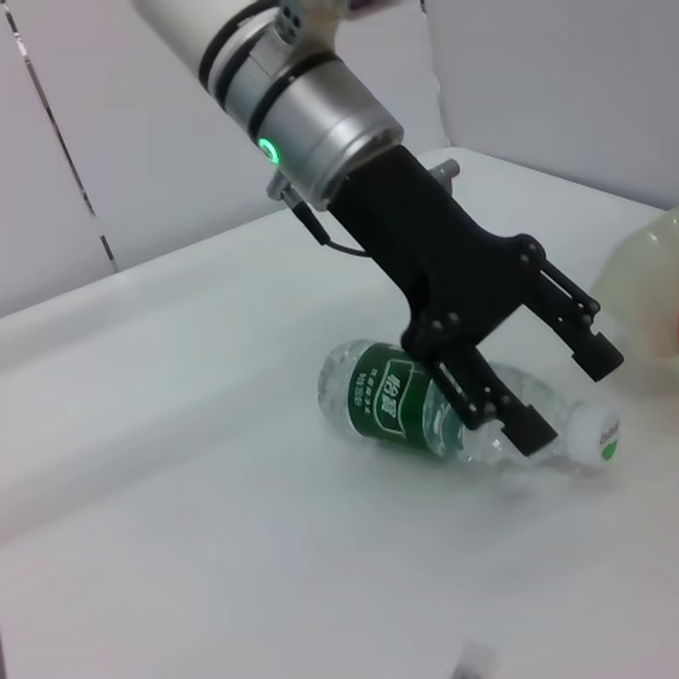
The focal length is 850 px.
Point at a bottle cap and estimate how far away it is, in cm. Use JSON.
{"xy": [593, 430], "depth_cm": 44.3}
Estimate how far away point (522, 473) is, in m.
0.48
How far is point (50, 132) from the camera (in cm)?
82.6
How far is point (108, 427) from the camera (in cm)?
62.6
